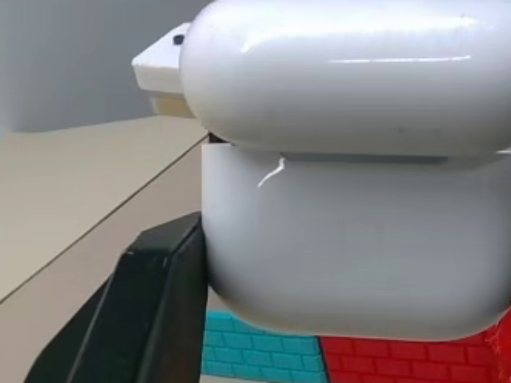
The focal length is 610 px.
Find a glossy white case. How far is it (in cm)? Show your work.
Pixel: (333, 246)
Endpoints: (362, 336), (367, 162)
Apparent size = √((367 - 362)² + (336 - 162)²) = 174 px
True size ≈ 2.7 cm
Depth = focal length × true size / apparent size = 610 × 2.7 / 174 = 9.5 cm
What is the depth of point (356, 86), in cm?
7.6
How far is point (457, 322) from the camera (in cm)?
8.9
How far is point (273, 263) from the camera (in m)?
0.091
